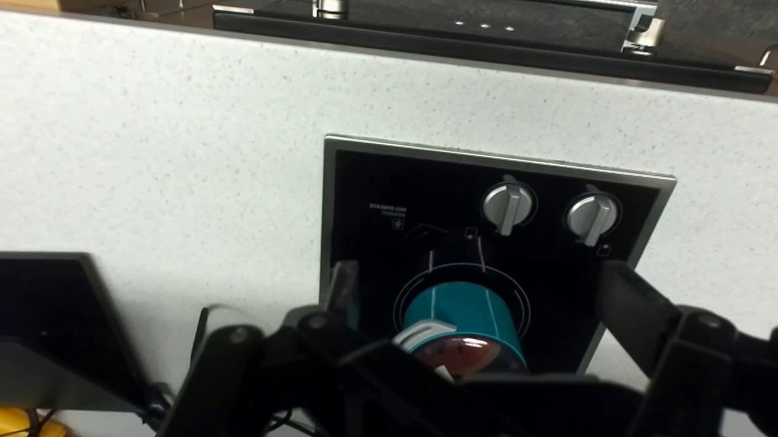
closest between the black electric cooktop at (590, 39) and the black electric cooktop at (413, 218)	the black electric cooktop at (413, 218)
